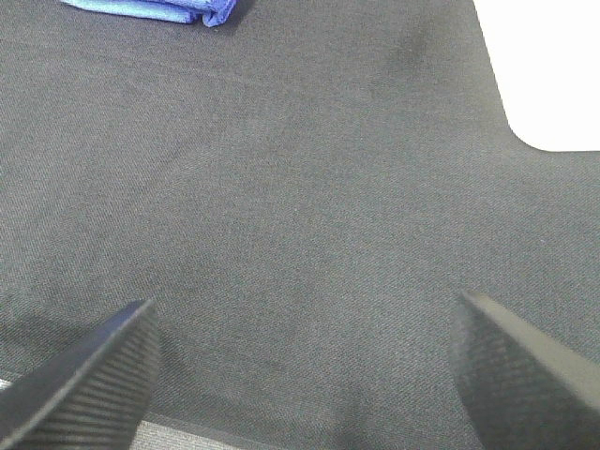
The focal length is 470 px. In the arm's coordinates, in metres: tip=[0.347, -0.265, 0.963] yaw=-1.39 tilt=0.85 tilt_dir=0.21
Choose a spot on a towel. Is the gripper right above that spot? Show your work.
Towel: at (175, 14)
Going straight down, the gripper lands at: (302, 406)
Error right in the picture: about -0.118 m
Error up in the picture: about 0.343 m
Picture right, in the arm's axes = (cos(yaw), sin(yaw)) = (cos(-1.39), sin(-1.39)) = (0.180, -0.984)
Picture up, in the arm's axes = (-sin(yaw), cos(yaw)) = (0.984, 0.180)
Move = error right * picture right + error up * picture up = -0.118 * (0.180, -0.984) + 0.343 * (0.984, 0.180) = (0.316, 0.178) m
New position = tip + move = (0.347, -0.265) + (0.316, 0.178) = (0.663, -0.087) m
Distance to move = sqrt(0.316^2 + 0.178^2) = 0.363 m
Lined up (within 0.02 m)? 0.363 >= 0.02, so no
